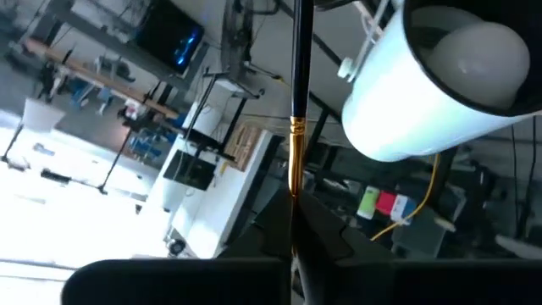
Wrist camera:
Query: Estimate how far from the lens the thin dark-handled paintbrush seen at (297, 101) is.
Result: That's 0.09 metres.
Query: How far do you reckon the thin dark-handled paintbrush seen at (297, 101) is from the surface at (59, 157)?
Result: About 4.27 metres.
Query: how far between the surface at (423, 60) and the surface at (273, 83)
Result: Roughly 2.97 metres.
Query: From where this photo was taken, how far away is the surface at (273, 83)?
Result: Close to 3.02 metres.
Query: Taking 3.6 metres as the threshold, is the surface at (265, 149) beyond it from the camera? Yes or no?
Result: Yes
